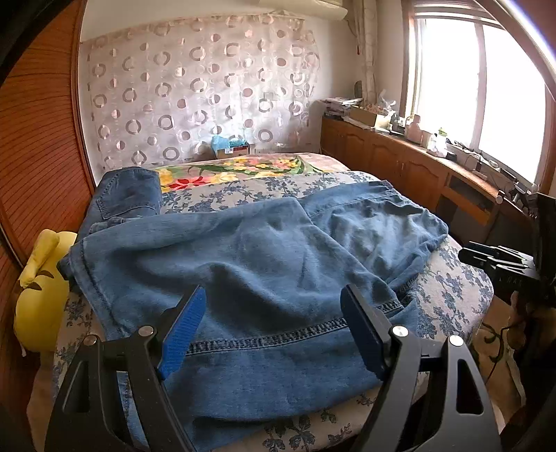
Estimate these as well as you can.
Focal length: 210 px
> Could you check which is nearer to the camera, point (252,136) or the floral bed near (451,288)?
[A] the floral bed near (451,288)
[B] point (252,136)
A
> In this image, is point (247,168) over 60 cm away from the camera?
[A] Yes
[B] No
A
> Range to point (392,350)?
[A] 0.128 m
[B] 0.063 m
B
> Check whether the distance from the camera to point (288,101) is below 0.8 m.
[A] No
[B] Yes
A
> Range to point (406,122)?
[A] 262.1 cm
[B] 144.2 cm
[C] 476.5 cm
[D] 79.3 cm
B
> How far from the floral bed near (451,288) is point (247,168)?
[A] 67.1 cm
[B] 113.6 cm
B
